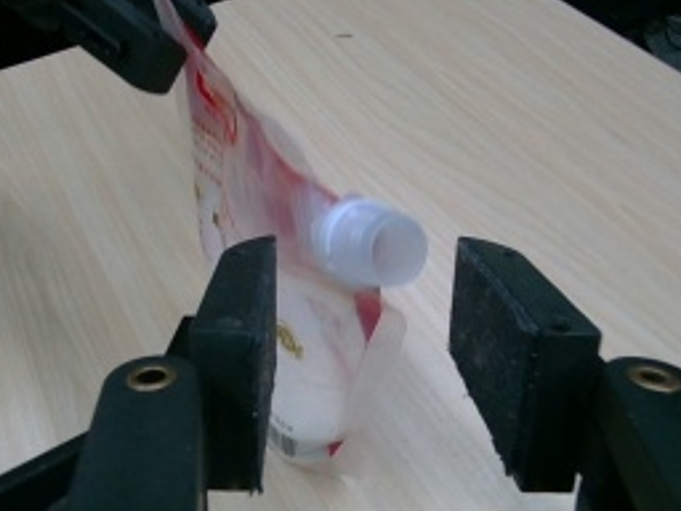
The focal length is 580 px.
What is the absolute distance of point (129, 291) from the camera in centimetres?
34.6

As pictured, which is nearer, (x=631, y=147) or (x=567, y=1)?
(x=631, y=147)

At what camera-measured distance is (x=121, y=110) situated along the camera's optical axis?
0.44m

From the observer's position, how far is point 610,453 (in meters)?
0.07

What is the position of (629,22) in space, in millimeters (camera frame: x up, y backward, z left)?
(616, -1544, -761)

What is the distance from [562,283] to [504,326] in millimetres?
307

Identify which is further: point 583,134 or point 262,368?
point 583,134

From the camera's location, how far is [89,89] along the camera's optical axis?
18.05 inches

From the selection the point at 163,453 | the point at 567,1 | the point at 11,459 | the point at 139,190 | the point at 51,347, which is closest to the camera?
the point at 163,453

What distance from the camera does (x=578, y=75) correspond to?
19.44 inches

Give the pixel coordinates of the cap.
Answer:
[371,246]

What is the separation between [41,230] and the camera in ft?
1.22

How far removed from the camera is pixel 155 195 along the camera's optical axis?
393 mm

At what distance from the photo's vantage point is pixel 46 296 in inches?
13.45

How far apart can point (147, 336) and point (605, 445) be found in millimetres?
297

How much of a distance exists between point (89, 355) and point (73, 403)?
2.8 cm

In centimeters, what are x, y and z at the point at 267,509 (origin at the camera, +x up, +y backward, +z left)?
(-12.2, -27.8, 3.5)

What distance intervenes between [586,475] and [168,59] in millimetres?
175
